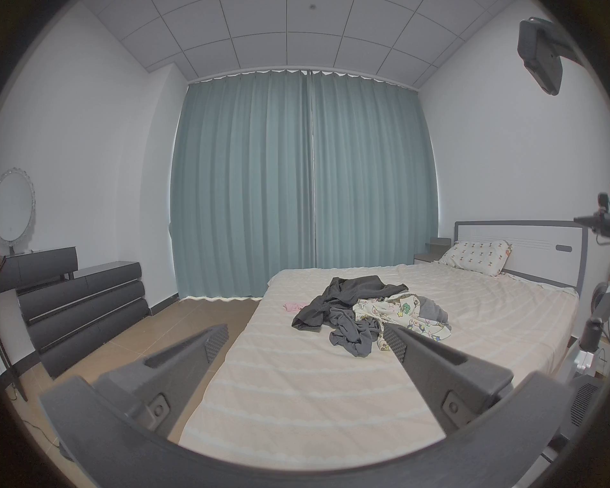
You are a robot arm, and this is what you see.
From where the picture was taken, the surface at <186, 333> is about 1.1 metres away.
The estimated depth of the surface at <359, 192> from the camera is 1.8 metres.
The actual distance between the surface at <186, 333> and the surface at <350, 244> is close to 1.8 metres.
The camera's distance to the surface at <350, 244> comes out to 1.8 metres.
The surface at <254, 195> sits 1.7 metres from the camera.
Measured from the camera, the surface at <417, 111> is 1.7 metres away.
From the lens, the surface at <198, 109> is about 1.5 metres away.
